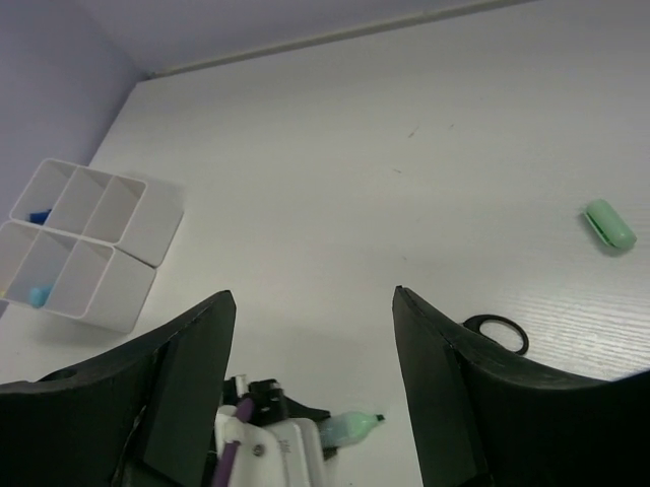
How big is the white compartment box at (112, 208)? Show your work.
Physical size ≈ 19.8 cm
Opposite edges: (30, 181), (176, 229)
Size in the image = sqrt((176 - 30)^2 + (229 - 181)^2) = 154 px
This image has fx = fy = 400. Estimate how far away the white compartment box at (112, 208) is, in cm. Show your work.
Distance from the camera = focal length * physical size / size in the image = 400 * 19.8 / 154 = 51.4 cm
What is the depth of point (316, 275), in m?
0.429
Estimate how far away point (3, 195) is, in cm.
67.5
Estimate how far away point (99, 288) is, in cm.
47.1
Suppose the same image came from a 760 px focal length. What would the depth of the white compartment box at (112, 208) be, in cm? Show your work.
Distance from the camera = focal length * physical size / size in the image = 760 * 19.8 / 154 = 97.7 cm
